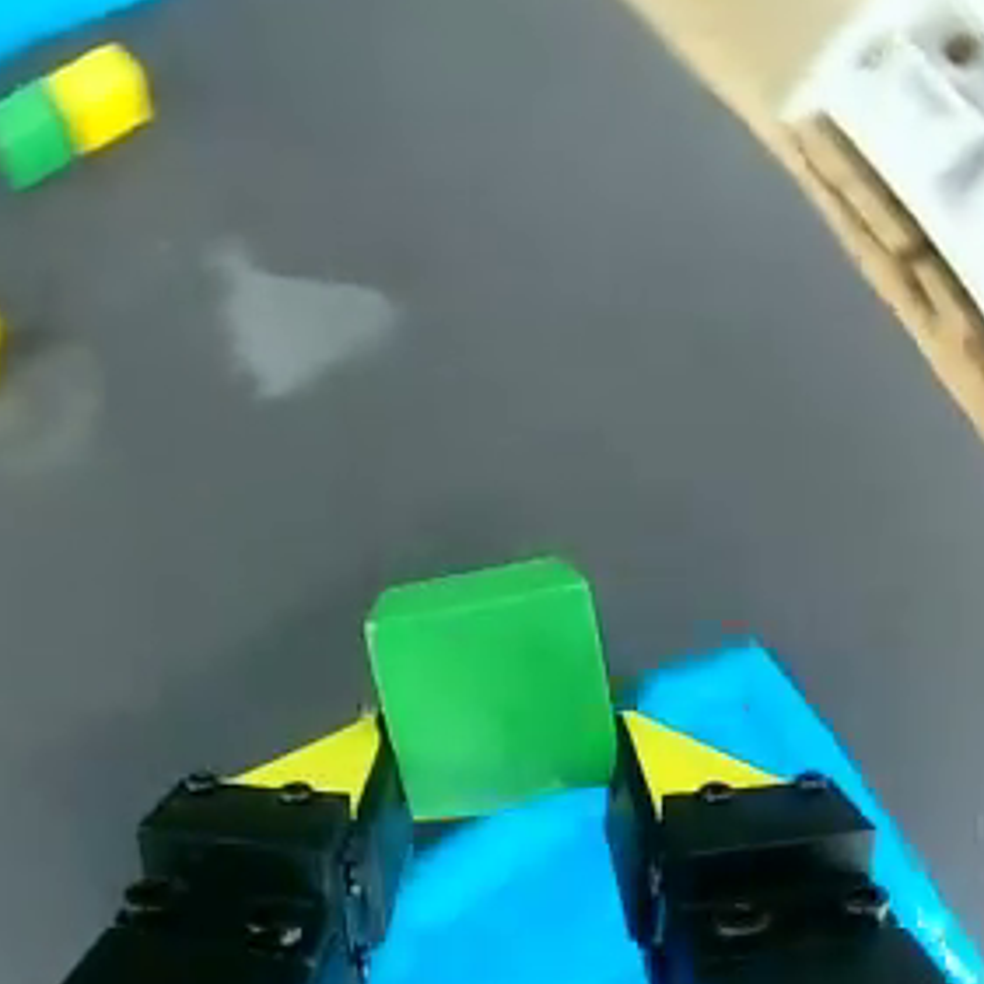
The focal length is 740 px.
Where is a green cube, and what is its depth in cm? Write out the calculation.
Position in the image: (484, 656)
Opposite edges: (383, 711), (603, 667)
Apparent span = √((603 − 383)² + (711 − 667)²) = 224 px
Real span ≈ 3.6 cm
Distance from the camera = focal length × real span / apparent span = 740 × 3.6 / 224 = 11.9 cm
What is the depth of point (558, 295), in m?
0.284
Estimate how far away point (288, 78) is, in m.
0.294
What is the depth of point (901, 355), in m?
0.314
